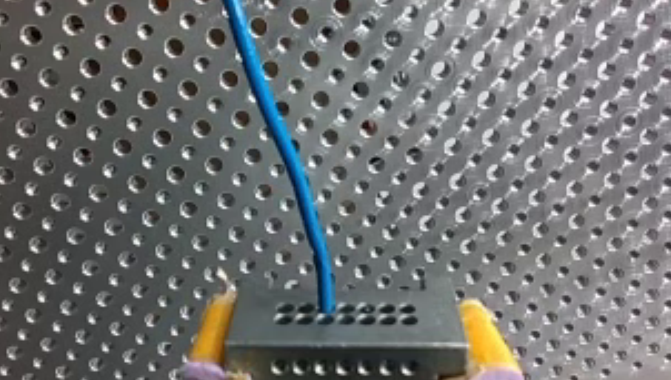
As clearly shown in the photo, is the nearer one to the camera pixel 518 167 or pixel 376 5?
pixel 376 5

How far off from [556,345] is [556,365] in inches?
0.56

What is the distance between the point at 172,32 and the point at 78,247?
123mm

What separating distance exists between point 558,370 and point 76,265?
0.934 feet

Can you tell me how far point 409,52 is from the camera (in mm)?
316

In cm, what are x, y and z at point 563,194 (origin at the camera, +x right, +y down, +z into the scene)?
(12.0, 0.2, 35.1)

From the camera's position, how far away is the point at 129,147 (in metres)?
0.330

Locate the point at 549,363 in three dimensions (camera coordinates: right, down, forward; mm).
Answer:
(128, 104, 396)

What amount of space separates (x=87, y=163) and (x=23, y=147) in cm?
3.0

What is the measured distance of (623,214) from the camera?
1.178 ft

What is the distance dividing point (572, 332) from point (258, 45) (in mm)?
241

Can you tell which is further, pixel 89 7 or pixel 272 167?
pixel 272 167

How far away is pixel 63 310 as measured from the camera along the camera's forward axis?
361mm

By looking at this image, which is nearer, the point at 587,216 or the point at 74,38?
the point at 74,38

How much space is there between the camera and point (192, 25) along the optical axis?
306 millimetres

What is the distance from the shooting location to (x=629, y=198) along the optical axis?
0.355m

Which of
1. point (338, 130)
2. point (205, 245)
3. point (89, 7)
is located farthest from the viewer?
point (205, 245)

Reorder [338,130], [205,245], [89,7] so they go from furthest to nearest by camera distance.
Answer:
1. [205,245]
2. [338,130]
3. [89,7]

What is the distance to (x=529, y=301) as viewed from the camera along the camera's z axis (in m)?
0.377

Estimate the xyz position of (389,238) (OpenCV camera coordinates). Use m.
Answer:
(0.029, 0.026, 0.355)

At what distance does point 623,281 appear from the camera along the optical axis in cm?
37.6

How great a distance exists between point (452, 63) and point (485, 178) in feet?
0.208

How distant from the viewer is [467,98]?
32.7 cm
